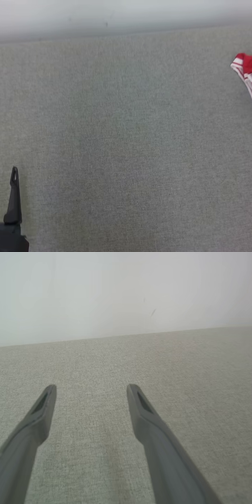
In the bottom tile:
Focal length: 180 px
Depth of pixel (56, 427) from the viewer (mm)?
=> Pixel (56, 427) sits about 172 millimetres away.
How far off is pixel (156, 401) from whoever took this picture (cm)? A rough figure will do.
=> 22 centimetres or so.
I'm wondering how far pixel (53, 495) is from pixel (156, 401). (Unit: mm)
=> Straight line: 145 millimetres.
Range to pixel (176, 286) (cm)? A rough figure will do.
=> About 54 centimetres.
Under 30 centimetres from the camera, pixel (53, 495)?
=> Yes.
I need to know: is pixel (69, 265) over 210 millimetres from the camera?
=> Yes.
